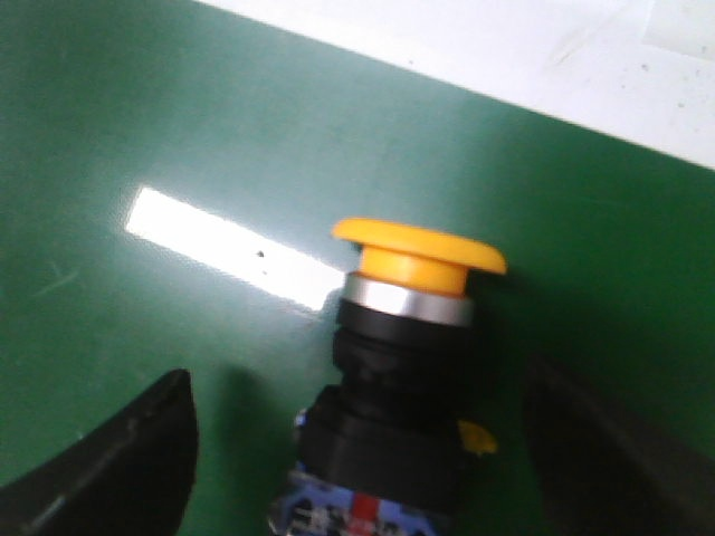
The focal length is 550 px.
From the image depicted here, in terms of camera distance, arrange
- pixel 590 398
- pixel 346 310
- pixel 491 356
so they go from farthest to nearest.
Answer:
pixel 491 356
pixel 346 310
pixel 590 398

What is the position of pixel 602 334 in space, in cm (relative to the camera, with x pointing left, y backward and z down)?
(-6.1, -13.6, 2.0)

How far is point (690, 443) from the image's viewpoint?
13.1 cm

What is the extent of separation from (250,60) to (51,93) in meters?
0.057

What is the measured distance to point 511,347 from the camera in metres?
0.138

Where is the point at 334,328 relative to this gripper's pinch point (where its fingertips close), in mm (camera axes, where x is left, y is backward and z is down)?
(8, -26, -13)

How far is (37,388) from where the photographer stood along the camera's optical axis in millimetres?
147

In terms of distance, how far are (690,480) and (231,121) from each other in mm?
128

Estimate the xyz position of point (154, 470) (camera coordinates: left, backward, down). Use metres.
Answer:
(0.033, -0.093, 0.036)

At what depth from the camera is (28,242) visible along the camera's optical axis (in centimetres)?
15.1

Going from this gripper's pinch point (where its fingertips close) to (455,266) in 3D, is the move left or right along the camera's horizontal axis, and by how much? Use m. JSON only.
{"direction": "right", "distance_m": 0.018}

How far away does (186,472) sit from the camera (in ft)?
0.349

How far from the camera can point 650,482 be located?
71 millimetres

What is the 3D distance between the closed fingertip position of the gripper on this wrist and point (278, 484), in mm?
41

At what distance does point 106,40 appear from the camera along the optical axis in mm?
156

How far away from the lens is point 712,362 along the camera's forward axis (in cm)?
13.3

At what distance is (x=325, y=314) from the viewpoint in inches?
5.61

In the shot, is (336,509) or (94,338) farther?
(94,338)

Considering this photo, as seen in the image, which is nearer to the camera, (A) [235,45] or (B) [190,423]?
(B) [190,423]

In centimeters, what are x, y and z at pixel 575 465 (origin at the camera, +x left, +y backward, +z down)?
(-3.7, -9.3, 3.5)

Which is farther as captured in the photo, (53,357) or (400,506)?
(53,357)

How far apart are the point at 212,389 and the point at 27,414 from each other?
5.0 cm

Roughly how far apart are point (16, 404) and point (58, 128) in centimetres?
7.5

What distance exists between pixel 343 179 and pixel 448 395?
62 millimetres

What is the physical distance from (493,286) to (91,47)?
129mm

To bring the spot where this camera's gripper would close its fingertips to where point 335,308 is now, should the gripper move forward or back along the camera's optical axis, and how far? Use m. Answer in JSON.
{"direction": "forward", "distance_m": 0.026}

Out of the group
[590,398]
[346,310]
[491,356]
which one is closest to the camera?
[590,398]
